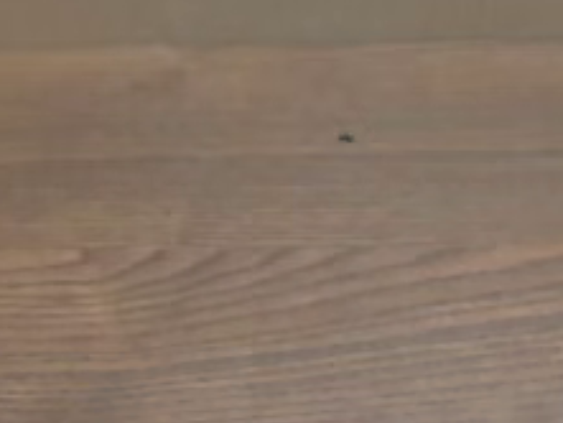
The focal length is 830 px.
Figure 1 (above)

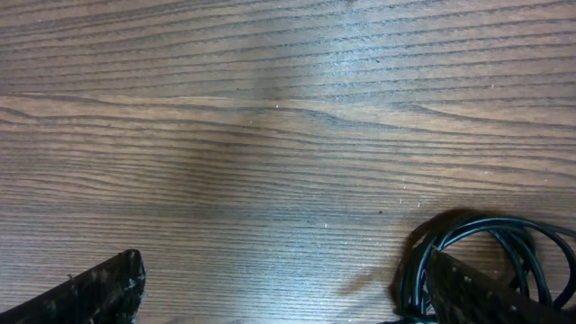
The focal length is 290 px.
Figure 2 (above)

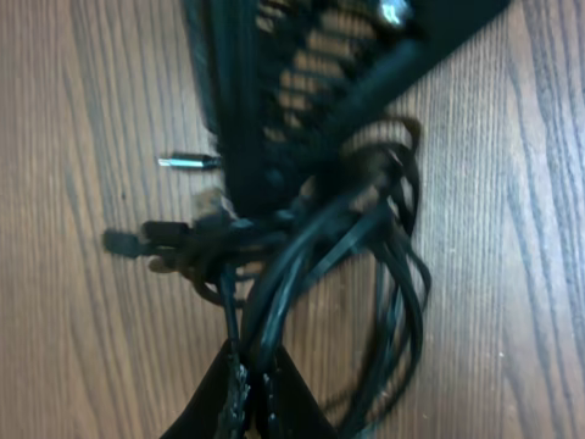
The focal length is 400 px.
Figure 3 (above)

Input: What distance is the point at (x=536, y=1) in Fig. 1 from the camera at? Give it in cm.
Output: Roughly 60.8 centimetres
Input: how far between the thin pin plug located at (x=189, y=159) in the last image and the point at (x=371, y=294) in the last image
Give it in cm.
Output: Roughly 14.5 centimetres
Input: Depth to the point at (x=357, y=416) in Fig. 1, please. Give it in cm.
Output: Roughly 32.1 centimetres
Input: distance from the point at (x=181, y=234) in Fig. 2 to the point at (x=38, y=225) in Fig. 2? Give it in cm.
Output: Roughly 10.2 centimetres
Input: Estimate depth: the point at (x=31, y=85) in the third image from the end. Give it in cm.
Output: Roughly 56.3 centimetres
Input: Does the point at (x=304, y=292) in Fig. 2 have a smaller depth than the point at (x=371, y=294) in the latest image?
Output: Yes
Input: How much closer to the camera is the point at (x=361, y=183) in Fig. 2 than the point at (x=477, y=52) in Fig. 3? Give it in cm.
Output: 4.5 centimetres
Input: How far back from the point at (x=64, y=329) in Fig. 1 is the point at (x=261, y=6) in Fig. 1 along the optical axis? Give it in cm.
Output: Roughly 24.7 centimetres
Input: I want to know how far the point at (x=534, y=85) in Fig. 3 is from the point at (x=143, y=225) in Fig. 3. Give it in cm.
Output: Roughly 25.5 centimetres
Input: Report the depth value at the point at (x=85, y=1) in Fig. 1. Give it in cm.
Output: Roughly 60.2 centimetres
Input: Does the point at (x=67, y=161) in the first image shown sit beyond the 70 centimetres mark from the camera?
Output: No
